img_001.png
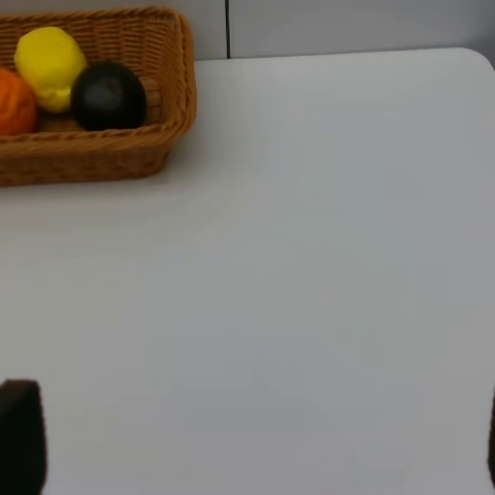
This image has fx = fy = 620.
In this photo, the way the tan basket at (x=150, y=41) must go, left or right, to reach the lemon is left.
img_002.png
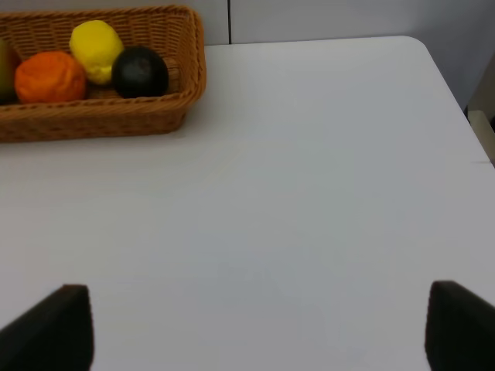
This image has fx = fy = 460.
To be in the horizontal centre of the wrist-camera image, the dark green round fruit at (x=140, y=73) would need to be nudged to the right.
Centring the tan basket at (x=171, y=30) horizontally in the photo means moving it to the right.
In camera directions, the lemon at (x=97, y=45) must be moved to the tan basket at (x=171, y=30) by 7.2 centimeters right, 4.2 centimeters up and 7.1 centimeters forward.
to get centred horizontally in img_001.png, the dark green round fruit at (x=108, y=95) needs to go right.
